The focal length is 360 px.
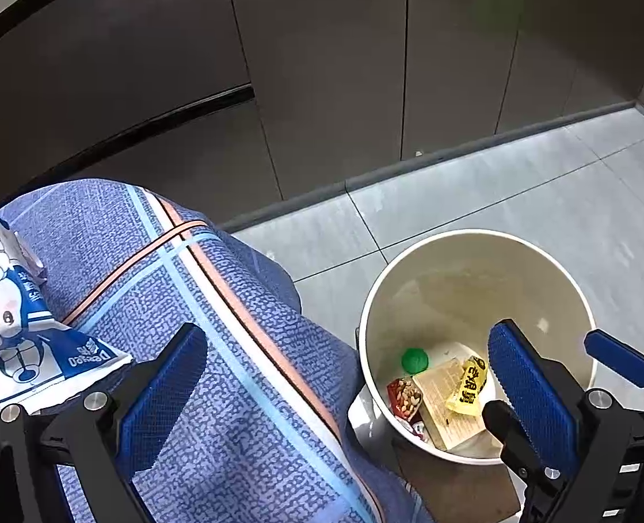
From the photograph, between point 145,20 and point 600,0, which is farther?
point 600,0

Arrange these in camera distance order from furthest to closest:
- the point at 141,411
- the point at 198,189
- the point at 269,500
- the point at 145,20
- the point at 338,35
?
1. the point at 198,189
2. the point at 338,35
3. the point at 145,20
4. the point at 269,500
5. the point at 141,411

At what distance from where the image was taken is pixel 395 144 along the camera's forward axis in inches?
34.21

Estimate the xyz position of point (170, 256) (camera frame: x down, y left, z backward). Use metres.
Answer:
(-0.002, 0.086, -0.189)

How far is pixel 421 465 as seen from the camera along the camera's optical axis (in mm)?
398

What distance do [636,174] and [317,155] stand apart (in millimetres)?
1150

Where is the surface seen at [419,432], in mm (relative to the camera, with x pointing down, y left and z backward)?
(216, -117, -393)

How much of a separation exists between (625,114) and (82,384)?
188.6cm

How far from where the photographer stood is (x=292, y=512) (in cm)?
11.3

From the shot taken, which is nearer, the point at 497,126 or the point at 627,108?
the point at 497,126

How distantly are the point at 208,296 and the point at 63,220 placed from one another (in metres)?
0.163

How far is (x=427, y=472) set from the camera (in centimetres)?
38.9

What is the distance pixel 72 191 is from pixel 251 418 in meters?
0.244

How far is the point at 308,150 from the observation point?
2.615 ft

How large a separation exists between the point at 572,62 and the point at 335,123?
82.2cm

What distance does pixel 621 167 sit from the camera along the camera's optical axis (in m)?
0.897

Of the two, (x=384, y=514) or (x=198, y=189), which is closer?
(x=384, y=514)

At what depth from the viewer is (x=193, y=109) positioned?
0.611 metres

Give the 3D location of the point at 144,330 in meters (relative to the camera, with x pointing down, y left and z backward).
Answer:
(0.037, 0.092, -0.165)

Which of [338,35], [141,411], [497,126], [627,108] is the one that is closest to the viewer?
[141,411]

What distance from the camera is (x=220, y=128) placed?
668mm

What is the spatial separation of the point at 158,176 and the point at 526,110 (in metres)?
1.066

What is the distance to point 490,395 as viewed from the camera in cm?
38.0
